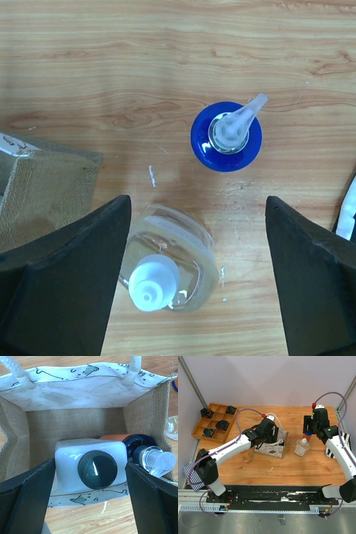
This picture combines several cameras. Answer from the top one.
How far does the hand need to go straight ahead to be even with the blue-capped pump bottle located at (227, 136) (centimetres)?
6
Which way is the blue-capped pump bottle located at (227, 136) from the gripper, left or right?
right
